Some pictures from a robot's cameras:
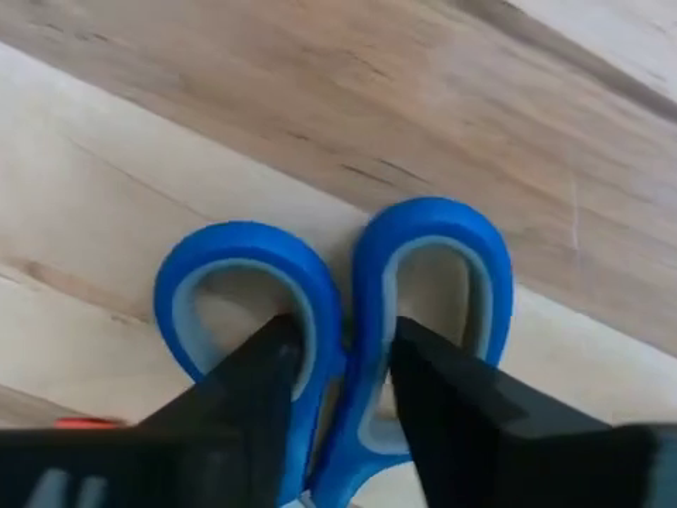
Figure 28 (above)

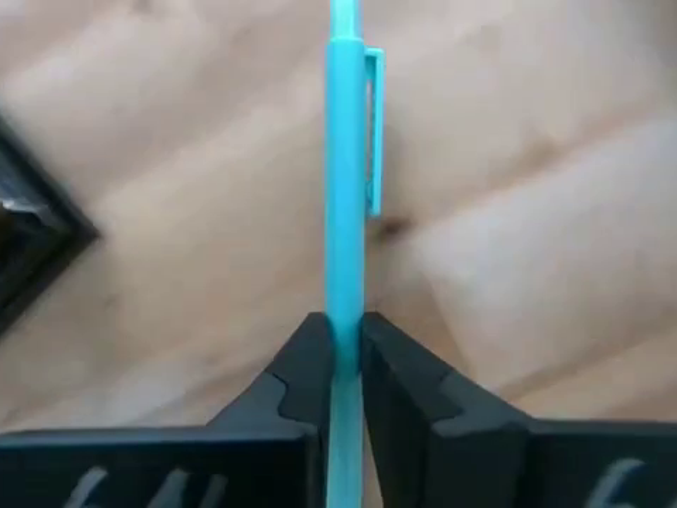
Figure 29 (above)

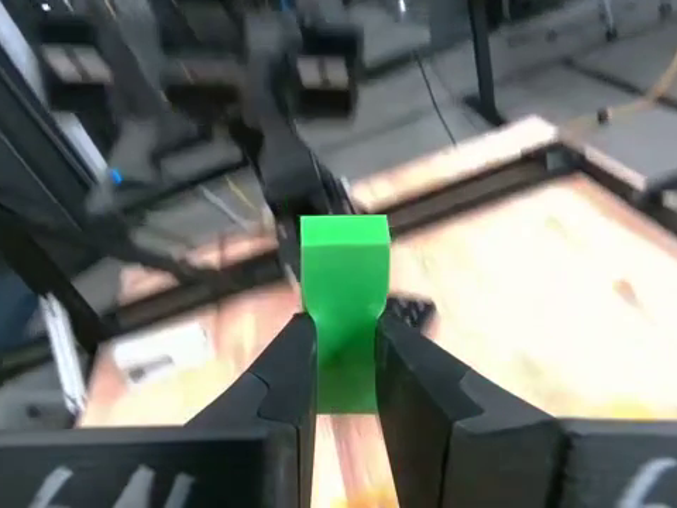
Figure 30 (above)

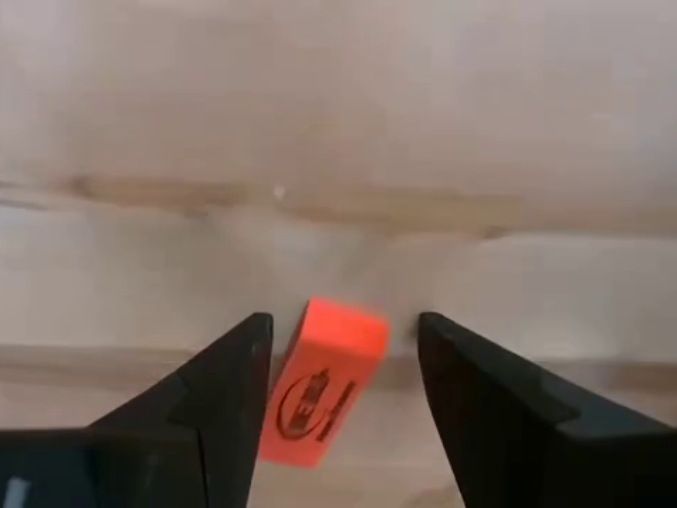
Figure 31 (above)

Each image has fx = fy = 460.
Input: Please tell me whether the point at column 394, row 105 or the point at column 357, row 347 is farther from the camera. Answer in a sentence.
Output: Of the point at column 394, row 105 and the point at column 357, row 347, the one with the larger depth is the point at column 357, row 347.
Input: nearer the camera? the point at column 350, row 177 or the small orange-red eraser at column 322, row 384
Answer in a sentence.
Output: In this photo, of the point at column 350, row 177 and the small orange-red eraser at column 322, row 384, the one closer to the camera is the point at column 350, row 177.
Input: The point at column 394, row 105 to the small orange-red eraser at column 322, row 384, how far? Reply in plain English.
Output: Straight-line distance, the point at column 394, row 105 to the small orange-red eraser at column 322, row 384: 0.072 m.
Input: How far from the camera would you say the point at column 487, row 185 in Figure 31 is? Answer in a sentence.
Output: The camera is separated from the point at column 487, row 185 in Figure 31 by 0.100 m.
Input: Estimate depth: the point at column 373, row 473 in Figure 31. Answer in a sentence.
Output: Along the camera's viewing axis, the point at column 373, row 473 in Figure 31 is 0.149 m out.
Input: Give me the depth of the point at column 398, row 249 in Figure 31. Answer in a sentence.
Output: Looking through the camera, the point at column 398, row 249 in Figure 31 is about 0.106 m away.
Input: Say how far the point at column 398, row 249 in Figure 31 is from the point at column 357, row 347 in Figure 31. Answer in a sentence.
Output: The Euclidean distance from the point at column 398, row 249 in Figure 31 to the point at column 357, row 347 in Figure 31 measures 0.027 m.
